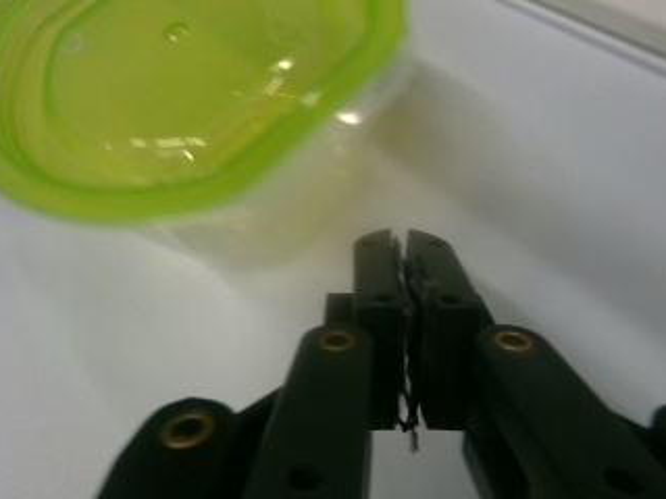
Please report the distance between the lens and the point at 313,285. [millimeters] Roughly 136 millimeters from the viewpoint.
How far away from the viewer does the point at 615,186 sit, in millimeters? The camera is 131 millimeters from the point at 615,186.
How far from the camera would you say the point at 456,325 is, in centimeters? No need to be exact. 7 centimeters, roughly.
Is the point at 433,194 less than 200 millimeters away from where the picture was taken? yes
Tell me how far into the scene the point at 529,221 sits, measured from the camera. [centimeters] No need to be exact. Close to 13 centimeters.
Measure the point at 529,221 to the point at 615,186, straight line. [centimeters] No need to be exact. It comes to 3 centimeters.
